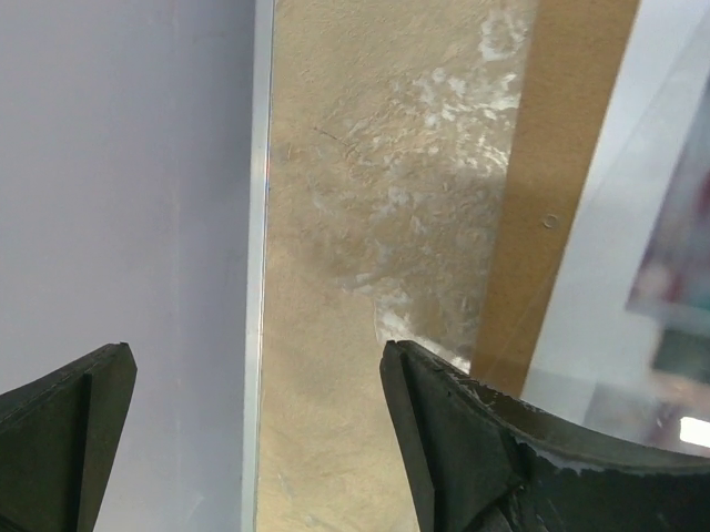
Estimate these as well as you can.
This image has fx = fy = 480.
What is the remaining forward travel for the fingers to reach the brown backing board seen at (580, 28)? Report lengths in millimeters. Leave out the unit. 39
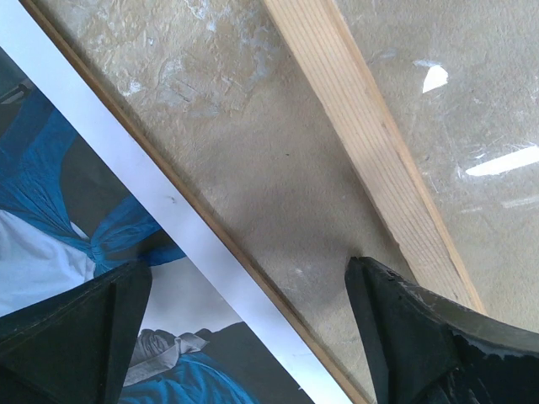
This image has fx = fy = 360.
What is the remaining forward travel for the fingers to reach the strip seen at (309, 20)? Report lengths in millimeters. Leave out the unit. 36
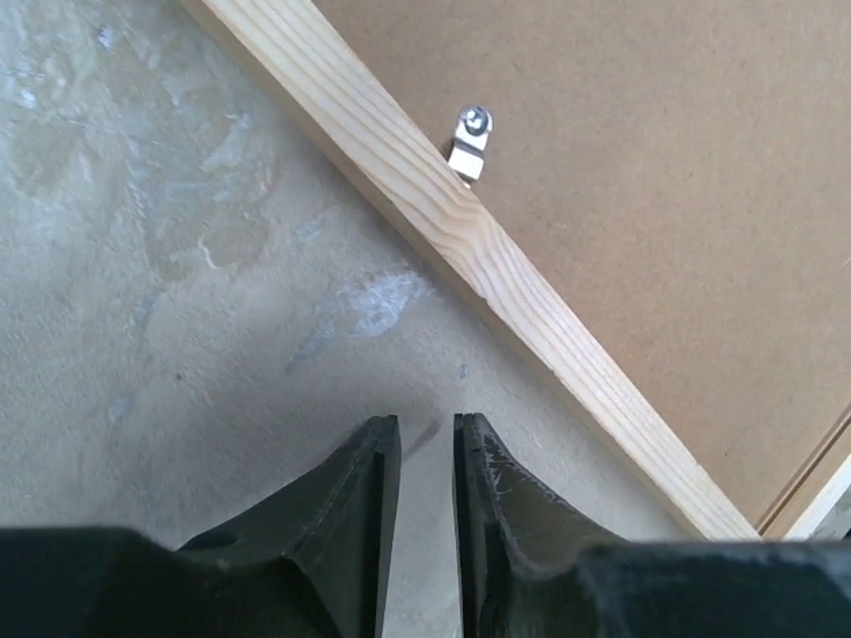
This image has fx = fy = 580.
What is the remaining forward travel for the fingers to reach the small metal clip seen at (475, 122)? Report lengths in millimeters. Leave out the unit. 44
